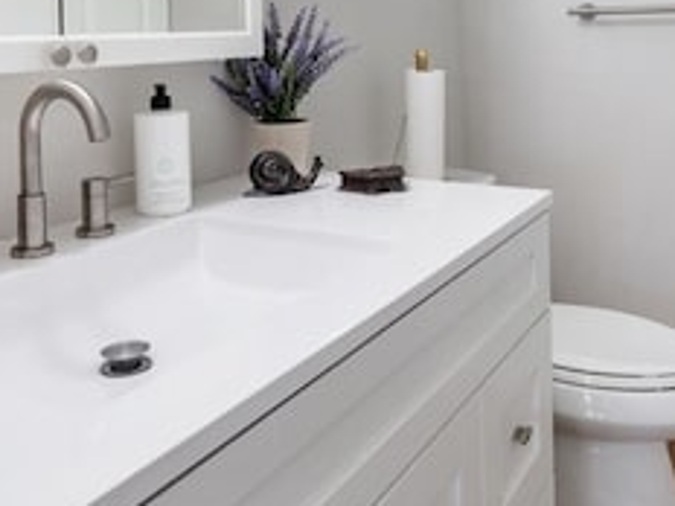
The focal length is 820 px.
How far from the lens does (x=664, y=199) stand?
2294 mm

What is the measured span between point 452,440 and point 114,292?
0.48 m

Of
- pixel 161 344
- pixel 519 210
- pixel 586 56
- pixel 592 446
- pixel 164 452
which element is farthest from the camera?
pixel 586 56

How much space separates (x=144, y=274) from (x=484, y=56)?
1.62 meters

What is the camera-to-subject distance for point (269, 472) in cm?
74

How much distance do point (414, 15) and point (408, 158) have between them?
45cm

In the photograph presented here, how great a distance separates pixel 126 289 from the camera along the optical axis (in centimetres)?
114

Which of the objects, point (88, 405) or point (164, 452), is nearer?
point (164, 452)

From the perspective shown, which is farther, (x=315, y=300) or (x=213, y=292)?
(x=213, y=292)

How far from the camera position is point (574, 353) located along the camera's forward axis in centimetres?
184

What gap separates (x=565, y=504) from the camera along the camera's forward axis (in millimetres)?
1933

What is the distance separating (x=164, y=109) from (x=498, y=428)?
711mm

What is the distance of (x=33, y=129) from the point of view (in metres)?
1.04

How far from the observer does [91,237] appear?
117cm

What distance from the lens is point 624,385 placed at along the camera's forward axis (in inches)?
68.1

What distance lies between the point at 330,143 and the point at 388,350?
105 centimetres

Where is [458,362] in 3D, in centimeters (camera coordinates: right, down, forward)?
(16, 14, 111)

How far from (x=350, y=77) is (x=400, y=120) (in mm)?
281

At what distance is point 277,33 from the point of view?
1.58m

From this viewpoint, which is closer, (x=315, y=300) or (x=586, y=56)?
(x=315, y=300)

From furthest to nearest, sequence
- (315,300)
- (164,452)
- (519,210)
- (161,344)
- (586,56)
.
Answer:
(586,56) → (519,210) → (161,344) → (315,300) → (164,452)

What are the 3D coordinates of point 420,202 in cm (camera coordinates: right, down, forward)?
(14, -9, 135)

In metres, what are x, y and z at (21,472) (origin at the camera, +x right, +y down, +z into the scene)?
(-0.21, 0.14, 0.57)
